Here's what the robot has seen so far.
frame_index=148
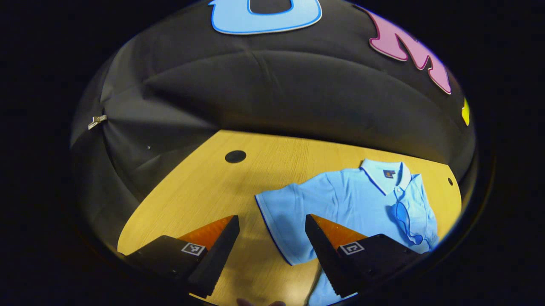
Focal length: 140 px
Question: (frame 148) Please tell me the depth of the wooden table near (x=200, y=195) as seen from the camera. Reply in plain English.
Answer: 23.3 cm from the camera.

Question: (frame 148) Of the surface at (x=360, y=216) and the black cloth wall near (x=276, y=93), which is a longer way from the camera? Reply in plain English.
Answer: The black cloth wall near (x=276, y=93), by depth.

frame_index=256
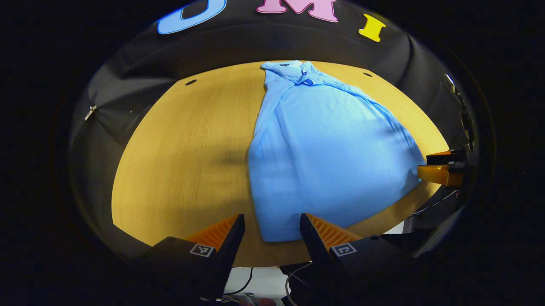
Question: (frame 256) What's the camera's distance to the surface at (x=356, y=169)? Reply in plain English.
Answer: The surface at (x=356, y=169) sits about 16.8 cm away.

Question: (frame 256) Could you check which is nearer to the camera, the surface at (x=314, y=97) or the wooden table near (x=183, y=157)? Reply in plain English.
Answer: The wooden table near (x=183, y=157) sits closer.

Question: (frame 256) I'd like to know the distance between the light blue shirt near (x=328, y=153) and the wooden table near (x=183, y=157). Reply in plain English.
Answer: I'd say 24.0 cm.

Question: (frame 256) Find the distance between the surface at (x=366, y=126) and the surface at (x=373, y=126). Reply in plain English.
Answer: That's roughly 2.1 cm.

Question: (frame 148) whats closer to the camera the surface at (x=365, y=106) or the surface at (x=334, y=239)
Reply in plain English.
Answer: Looks like the surface at (x=334, y=239).

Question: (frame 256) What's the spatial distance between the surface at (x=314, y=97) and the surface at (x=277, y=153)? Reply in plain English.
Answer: Looks like 19.3 cm.

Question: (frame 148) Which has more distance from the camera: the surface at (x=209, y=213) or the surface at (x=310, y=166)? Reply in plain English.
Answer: The surface at (x=310, y=166) sits farther back.

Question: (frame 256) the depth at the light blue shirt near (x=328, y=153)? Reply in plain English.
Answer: 18.7 cm from the camera.

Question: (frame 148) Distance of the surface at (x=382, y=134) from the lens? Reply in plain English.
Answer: 28.3 cm from the camera.

